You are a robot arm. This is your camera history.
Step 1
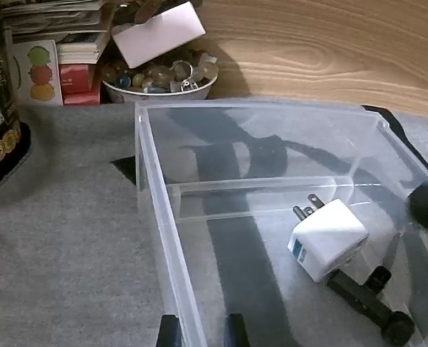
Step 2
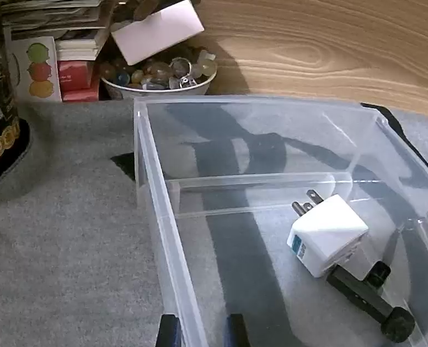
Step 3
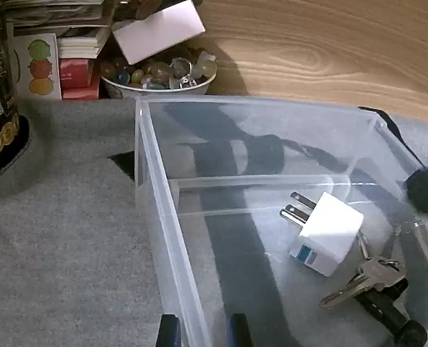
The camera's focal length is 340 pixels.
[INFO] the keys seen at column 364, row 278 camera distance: 17.1 centimetres
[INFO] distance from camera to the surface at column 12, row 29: 19.0 centimetres
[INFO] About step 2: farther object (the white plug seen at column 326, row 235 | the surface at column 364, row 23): The surface at column 364, row 23
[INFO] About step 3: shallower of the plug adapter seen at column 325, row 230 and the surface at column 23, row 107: The plug adapter seen at column 325, row 230
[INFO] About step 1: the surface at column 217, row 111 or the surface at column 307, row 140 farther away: The surface at column 307, row 140
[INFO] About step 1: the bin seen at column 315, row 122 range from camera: 20.5 centimetres
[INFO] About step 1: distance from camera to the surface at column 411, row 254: 22.2 centimetres
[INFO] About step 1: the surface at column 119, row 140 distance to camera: 25.5 centimetres
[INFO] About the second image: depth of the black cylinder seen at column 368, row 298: 16.6 centimetres
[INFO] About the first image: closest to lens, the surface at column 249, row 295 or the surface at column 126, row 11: The surface at column 249, row 295
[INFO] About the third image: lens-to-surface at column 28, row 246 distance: 17.6 centimetres
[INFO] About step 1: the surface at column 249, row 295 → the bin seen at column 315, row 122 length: 11.2 centimetres
